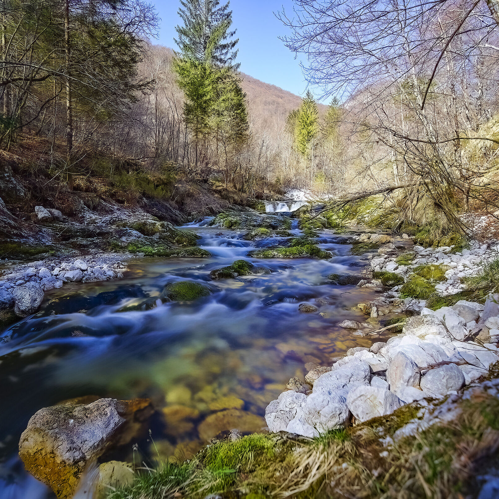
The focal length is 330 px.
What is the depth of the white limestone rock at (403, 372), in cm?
205.0
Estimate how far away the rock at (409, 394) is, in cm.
190.2
